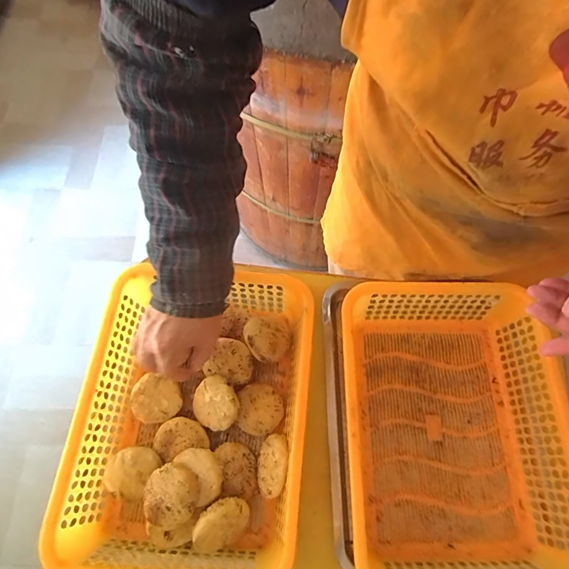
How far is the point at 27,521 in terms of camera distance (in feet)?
3.557

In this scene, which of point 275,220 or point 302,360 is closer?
point 302,360

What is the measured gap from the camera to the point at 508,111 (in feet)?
0.866

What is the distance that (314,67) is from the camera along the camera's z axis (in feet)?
1.916

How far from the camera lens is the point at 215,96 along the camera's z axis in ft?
1.117

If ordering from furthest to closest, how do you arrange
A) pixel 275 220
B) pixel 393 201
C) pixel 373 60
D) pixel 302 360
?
pixel 275 220 → pixel 393 201 → pixel 302 360 → pixel 373 60

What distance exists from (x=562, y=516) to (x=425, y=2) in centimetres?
51.5

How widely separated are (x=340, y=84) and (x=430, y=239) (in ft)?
0.928

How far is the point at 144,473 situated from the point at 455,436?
0.405 meters

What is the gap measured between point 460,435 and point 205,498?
339 mm

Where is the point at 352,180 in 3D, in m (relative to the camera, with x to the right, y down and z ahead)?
(0.094, -0.139, 0.518)

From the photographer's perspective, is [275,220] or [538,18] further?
[275,220]

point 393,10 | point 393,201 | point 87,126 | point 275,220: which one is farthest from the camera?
point 87,126

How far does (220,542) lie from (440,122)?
479mm

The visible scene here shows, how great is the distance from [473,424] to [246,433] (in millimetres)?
309

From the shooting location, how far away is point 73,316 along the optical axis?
125.6cm

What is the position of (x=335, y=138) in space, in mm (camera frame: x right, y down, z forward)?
(94, -266, 706)

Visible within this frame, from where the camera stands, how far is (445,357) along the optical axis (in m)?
0.540

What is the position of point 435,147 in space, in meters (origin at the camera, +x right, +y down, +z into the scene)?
(0.143, -0.129, 0.361)

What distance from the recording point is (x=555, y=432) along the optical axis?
1.400 ft

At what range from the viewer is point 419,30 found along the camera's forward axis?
0.691ft

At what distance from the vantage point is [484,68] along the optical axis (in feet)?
0.737

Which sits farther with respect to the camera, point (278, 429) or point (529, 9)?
point (278, 429)
